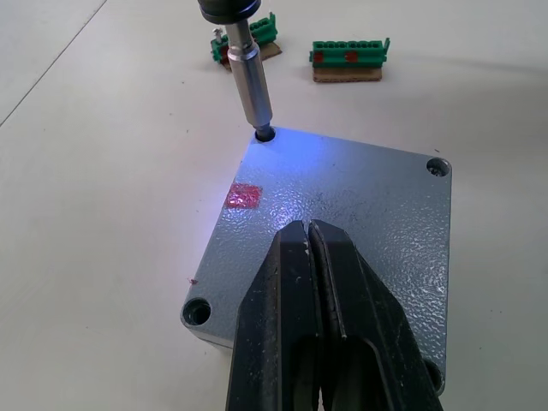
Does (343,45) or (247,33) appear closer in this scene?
(247,33)

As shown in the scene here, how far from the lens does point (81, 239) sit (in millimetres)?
157

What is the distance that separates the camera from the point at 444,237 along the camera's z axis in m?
0.101

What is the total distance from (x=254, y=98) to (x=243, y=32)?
26mm

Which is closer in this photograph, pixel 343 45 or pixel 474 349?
pixel 474 349

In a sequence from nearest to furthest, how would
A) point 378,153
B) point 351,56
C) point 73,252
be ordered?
point 378,153 → point 73,252 → point 351,56

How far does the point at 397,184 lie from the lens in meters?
0.110

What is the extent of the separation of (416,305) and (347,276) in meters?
0.032

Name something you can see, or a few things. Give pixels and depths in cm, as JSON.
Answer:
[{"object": "grey lid", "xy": [359, 206], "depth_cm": 10.7}]

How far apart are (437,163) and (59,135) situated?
0.199 m

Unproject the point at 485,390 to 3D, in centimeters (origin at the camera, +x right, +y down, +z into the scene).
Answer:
(7.4, 6.4, 11.5)

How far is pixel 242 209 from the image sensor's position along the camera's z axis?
0.359 feet

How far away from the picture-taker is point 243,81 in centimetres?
10.8

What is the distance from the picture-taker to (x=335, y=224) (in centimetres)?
10.4

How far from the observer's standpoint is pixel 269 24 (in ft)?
0.694

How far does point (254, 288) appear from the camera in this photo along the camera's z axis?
0.076 metres

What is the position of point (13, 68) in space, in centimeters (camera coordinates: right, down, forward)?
(-18.1, -9.5, 23.2)

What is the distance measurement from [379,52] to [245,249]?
0.156 m
